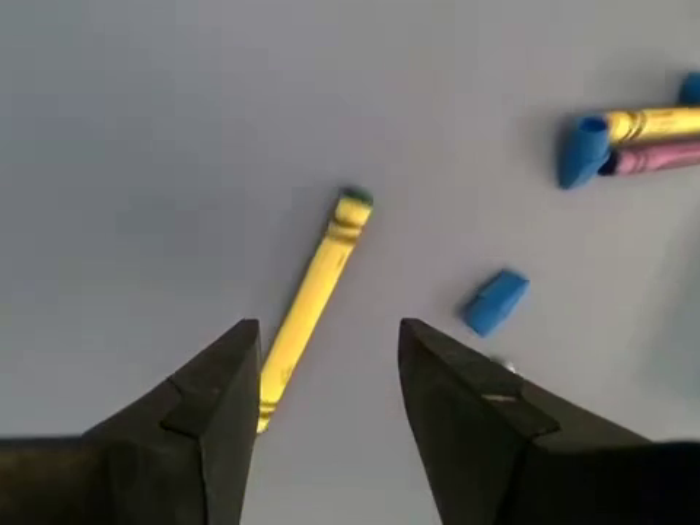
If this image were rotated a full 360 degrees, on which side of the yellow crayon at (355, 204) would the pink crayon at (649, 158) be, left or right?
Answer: right
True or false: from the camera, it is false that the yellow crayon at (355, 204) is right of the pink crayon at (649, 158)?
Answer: true
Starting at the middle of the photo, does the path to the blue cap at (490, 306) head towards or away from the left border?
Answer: away from
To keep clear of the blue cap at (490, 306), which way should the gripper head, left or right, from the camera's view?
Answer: left
